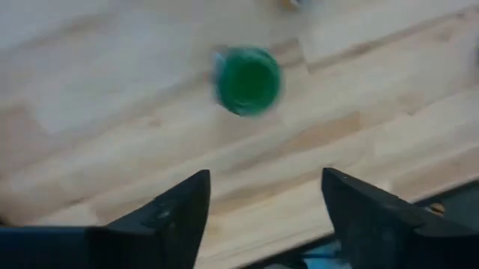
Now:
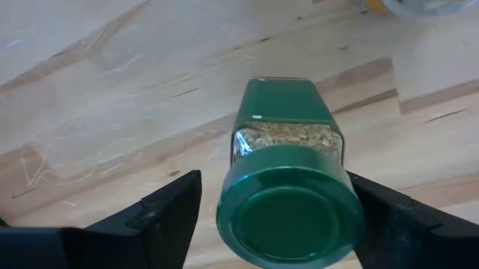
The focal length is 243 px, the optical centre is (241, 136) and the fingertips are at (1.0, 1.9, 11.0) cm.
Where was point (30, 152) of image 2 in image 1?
[20, 109]
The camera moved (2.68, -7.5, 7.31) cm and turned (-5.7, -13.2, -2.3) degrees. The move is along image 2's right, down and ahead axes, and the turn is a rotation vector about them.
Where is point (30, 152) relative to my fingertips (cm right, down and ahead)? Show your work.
Same point in image 1: (20, 109)
Lens distortion: small
With the camera's turn undone = (20, 109) rotated by (5.7, 13.2, 2.3) degrees = (105, 84)
Shift in x = 105 - 30 = 75 px
Pixels from centre = 105 - 241 = -136 px
Depth = (focal length * move right - pixels from centre * move ahead) / shift = (243 * 2.68 - (-136) * 7.31) / 75 = (651.24 - (-994.16)) / 75 = 1645.4 / 75 = 21.9 cm
Right of the camera: about -19.2 cm
Down from the camera: about 1.4 cm
Offset = (right, down, depth) - fingertips = (-19.2, 1.4, 21.9) - (1.0, 1.9, 11.0) = (-20.2, -0.5, 10.9) cm
Between the fingers? no
